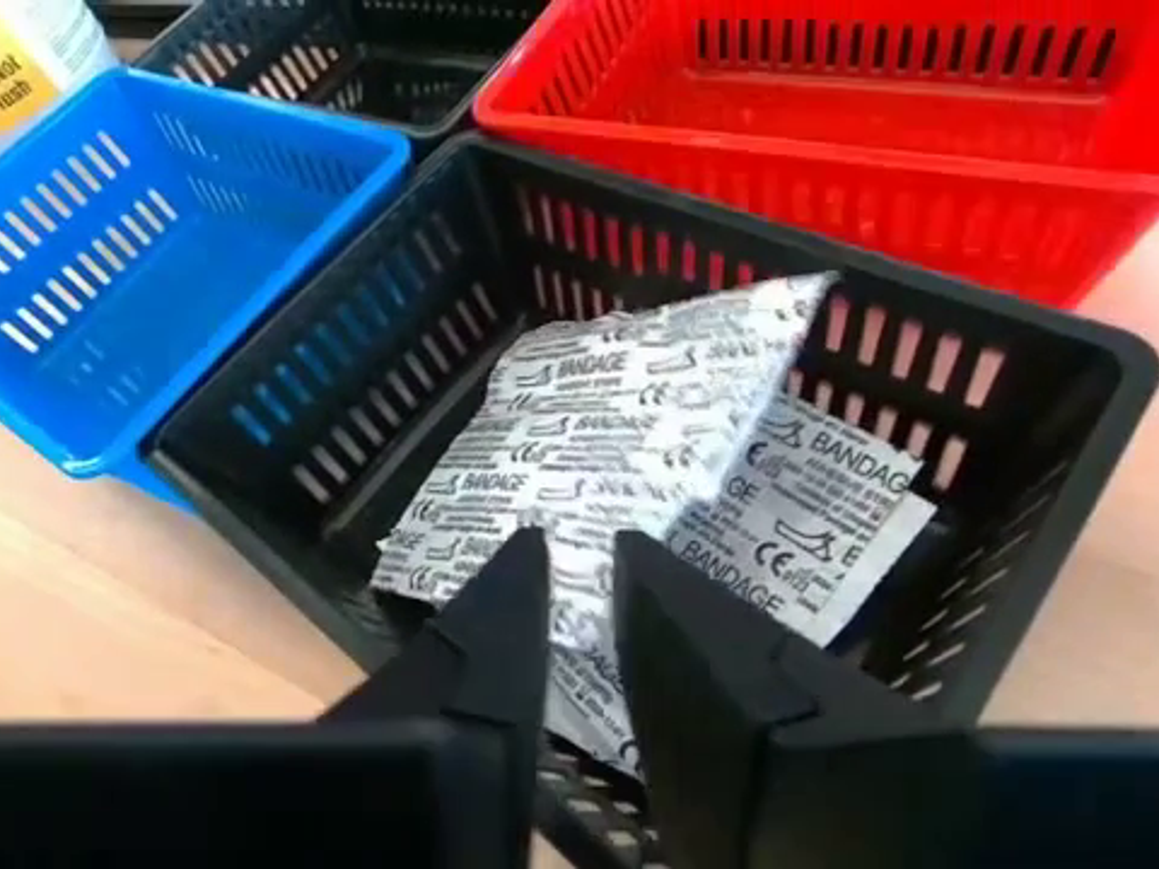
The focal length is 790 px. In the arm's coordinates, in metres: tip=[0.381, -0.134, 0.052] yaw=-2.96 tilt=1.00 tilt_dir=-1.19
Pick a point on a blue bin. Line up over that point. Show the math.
Blue bin: pixel (131, 266)
Going straight down, the gripper lands at: (660, 700)
Error right in the image ≈ -0.175 m
Error up in the image ≈ 0.166 m
Image right, in the arm's axes = (cos(yaw), sin(yaw)) = (cos(-2.96), sin(-2.96)) = (-0.984, -0.181)
Image up, in the arm's axes = (-sin(yaw), cos(yaw)) = (0.181, -0.984)
Move = error right × image right + error up × image up = -0.175 × (-0.984, -0.181) + 0.166 × (0.181, -0.984) = (0.202, -0.132) m
New position = tip + move = (0.381, -0.134) + (0.202, -0.132) = (0.583, -0.266) m
Length of the move = √(0.202² + (-0.132)²) = 0.241 m
Lined up already (within 0.02 m)? 0.241 ≥ 0.02, so no
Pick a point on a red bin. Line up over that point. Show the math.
Red bin: pixel (904, 109)
Going straight down, the gripper lands at: (660, 700)
Error right in the image ≈ 0.090 m
Error up in the image ≈ 0.164 m
Image right, in the arm's axes = (cos(yaw), sin(yaw)) = (cos(-2.96), sin(-2.96)) = (-0.984, -0.181)
Image up, in the arm's axes = (-sin(yaw), cos(yaw)) = (0.181, -0.984)
Move = error right × image right + error up × image up = 0.090 × (-0.984, -0.181) + 0.164 × (0.181, -0.984) = (-0.059, -0.178) m
New position = tip + move = (0.381, -0.134) + (-0.059, -0.178) = (0.322, -0.312) m
Length of the move = √((-0.059)² + (-0.178)²) = 0.188 m
Lined up already (within 0.02 m)? 0.188 ≥ 0.02, so no
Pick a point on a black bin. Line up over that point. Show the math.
Black bin: pixel (1061, 385)
Going straight down, the gripper lands at: (660, 700)
Error right in the image ≈ 0.075 m
Error up in the image ≈ 0.032 m
Image right, in the arm's axes = (cos(yaw), sin(yaw)) = (cos(-2.96), sin(-2.96)) = (-0.984, -0.181)
Image up, in the arm's axes = (-sin(yaw), cos(yaw)) = (0.181, -0.984)
Move = error right × image right + error up × image up = 0.075 × (-0.984, -0.181) + 0.032 × (0.181, -0.984) = (-0.068, -0.045) m
New position = tip + move = (0.381, -0.134) + (-0.068, -0.045) = (0.313, -0.179) m
Length of the move = √((-0.068)² + (-0.045)²) = 0.082 m
Lined up already (within 0.02 m)? 0.082 ≥ 0.02, so no
